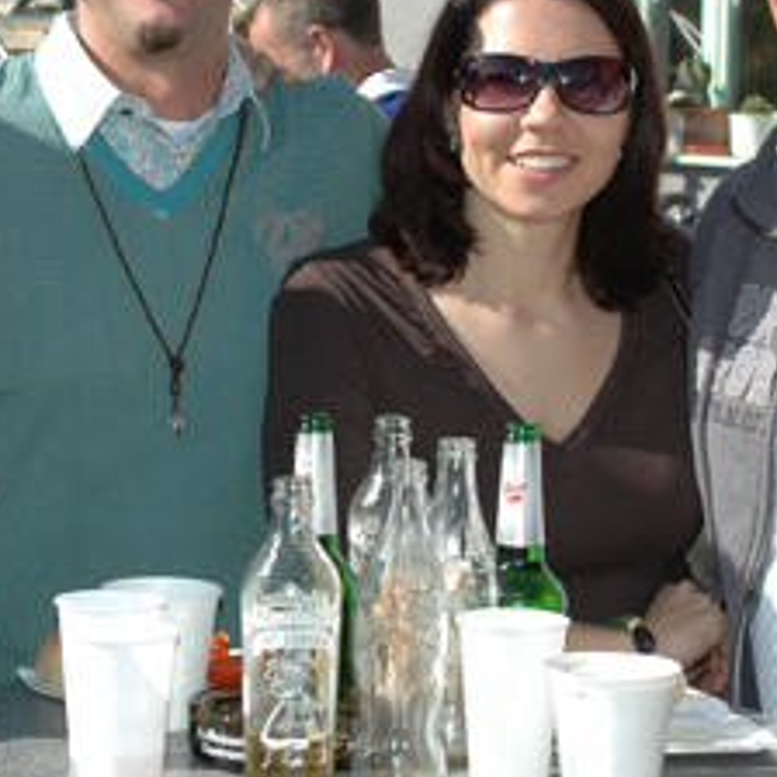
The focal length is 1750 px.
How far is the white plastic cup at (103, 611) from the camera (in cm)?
200.0
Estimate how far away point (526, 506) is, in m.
2.061
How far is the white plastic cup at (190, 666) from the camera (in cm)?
220.3
